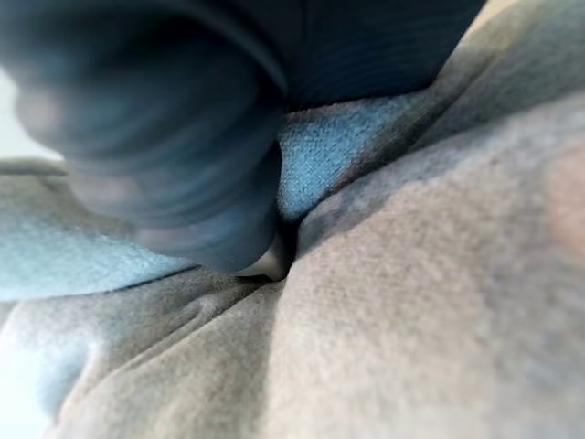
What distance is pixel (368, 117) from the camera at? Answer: Roughly 6.7 centimetres.
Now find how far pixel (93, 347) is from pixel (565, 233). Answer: Around 10.4 centimetres.
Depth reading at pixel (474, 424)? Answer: It's about 4.0 centimetres away.
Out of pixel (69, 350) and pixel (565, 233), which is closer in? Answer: Pixel (565, 233) is nearer the lens.
